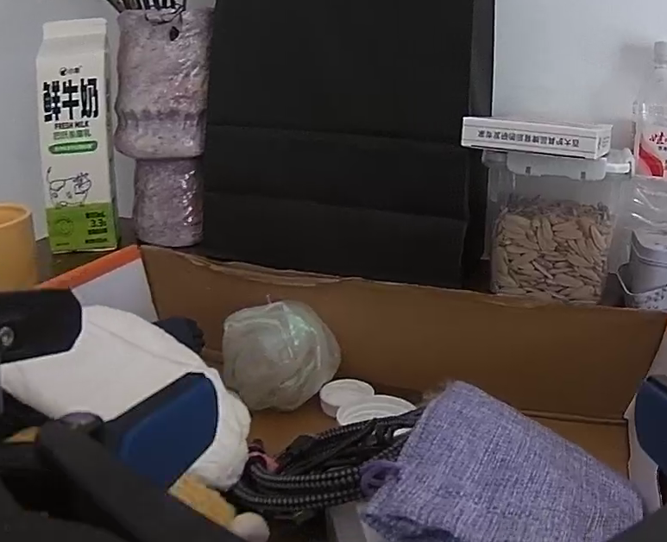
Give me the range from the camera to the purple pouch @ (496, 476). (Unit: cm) 19.8
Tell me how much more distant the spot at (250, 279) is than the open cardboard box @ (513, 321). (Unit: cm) 5.4
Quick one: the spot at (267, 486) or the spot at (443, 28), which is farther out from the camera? spot at (443, 28)
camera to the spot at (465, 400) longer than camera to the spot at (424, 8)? no
